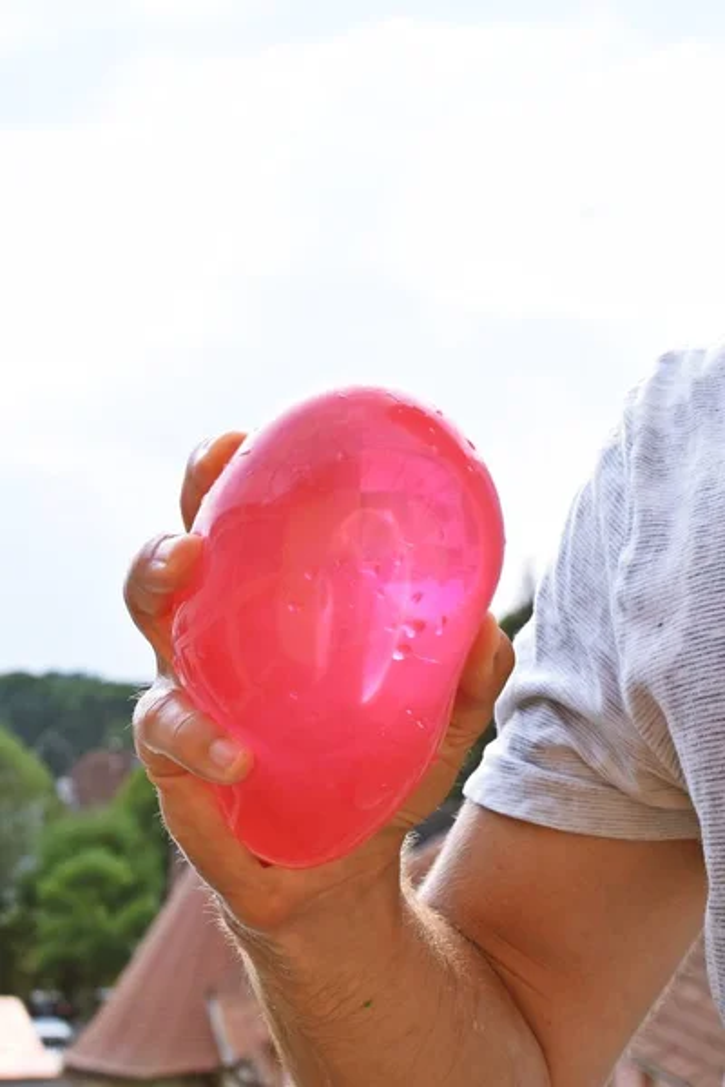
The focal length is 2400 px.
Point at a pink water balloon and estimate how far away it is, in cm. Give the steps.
Position in the image: (338, 613)
Edge pixels: (287, 863), (381, 392)
Size in pixels = √((381 - 287)² + (863 - 392)²) = 480 px
Actual size ≈ 15.5 cm
Distance from the camera = focal length · actual size / size in pixels = 2400 · 15.5 / 480 = 77.5 cm
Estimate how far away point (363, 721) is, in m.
0.774
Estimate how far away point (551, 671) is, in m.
0.810
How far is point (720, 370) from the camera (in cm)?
80.5
